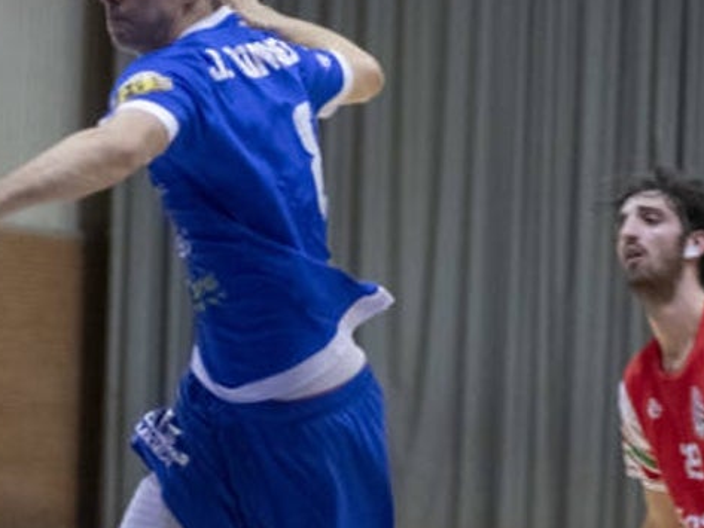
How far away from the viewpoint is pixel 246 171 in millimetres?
5532

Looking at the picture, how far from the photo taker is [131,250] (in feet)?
86.4

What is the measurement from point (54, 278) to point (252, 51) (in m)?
20.8

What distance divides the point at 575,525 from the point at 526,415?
3.85 ft

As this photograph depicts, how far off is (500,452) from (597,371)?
128 cm

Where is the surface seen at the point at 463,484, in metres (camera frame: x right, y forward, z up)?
(1.10, 25.55, -2.17)

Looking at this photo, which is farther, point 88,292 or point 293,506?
point 88,292

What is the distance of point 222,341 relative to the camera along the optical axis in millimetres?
5757

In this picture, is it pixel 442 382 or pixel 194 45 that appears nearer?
pixel 194 45

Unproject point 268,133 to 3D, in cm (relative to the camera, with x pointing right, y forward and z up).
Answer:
(-18, 559, 28)

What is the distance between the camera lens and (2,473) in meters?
25.4

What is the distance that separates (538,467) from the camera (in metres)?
25.3

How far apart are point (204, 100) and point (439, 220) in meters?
20.2

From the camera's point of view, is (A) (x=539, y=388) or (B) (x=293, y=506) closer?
(B) (x=293, y=506)

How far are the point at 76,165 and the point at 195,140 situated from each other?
0.80 metres

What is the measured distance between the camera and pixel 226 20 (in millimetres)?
5747

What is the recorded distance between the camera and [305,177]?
5.71m

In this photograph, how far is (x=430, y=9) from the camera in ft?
84.1

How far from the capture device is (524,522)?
25410 mm

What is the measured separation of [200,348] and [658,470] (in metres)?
1.69

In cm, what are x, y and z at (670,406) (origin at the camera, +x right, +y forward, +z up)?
(82, 668, -37)
